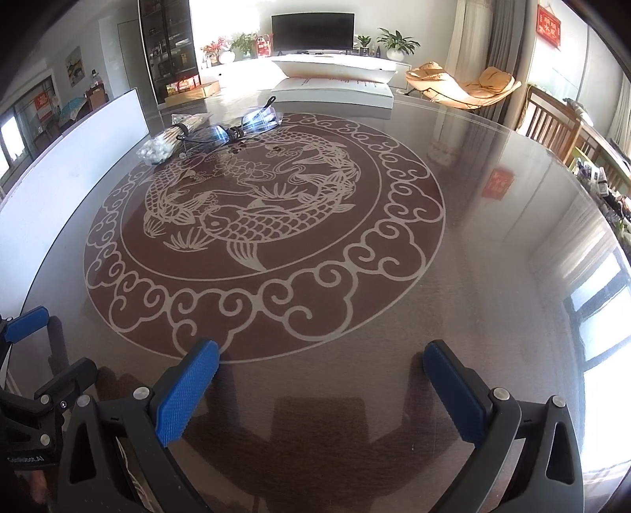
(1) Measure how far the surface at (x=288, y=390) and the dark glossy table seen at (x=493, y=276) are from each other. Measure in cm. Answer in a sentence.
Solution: The segment joining the surface at (x=288, y=390) and the dark glossy table seen at (x=493, y=276) has a length of 16.6 cm.
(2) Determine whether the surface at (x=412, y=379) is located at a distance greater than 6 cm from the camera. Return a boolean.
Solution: True
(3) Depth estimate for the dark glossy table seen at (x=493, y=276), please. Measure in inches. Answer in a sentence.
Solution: The range from the camera to the dark glossy table seen at (x=493, y=276) is 6.0 in.
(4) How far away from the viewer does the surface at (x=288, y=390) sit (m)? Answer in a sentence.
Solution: The camera is separated from the surface at (x=288, y=390) by 0.115 m.
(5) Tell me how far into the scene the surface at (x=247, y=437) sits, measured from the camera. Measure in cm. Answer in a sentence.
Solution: From the viewpoint of this photo, the surface at (x=247, y=437) is 9.9 cm away.
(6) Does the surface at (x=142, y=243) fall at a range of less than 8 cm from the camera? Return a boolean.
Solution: False
